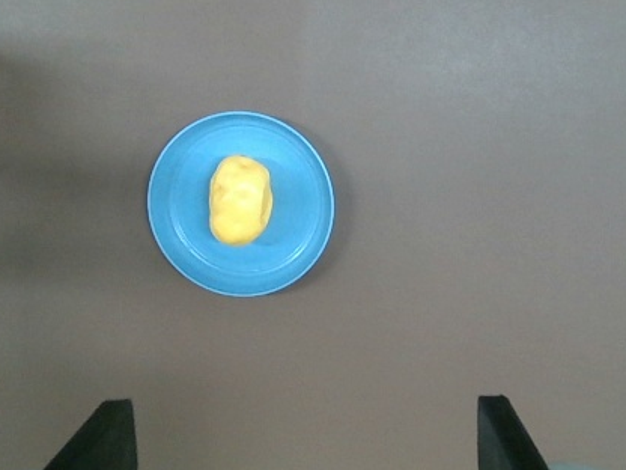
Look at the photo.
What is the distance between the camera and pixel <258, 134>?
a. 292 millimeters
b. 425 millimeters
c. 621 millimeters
c
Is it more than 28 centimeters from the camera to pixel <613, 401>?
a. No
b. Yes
b
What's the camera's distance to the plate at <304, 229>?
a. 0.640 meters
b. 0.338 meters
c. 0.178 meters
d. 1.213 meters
a
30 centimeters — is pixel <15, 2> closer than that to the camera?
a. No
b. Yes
a
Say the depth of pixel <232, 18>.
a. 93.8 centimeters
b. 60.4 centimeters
b
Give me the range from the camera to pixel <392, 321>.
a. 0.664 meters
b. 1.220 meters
a
